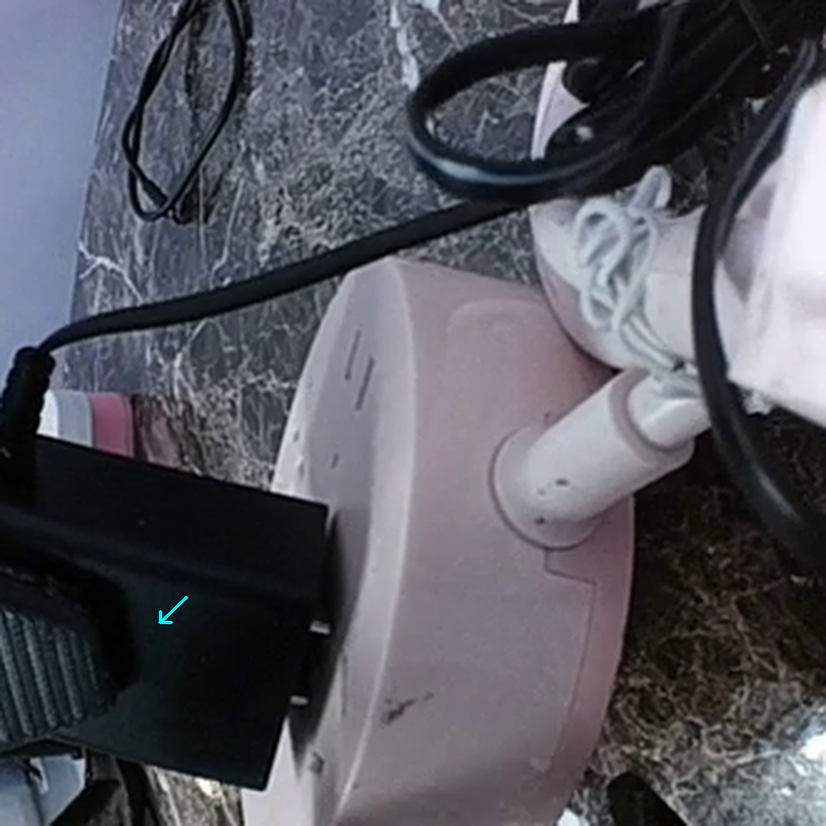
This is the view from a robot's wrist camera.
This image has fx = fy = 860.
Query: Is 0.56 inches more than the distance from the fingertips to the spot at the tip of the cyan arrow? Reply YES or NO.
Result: NO
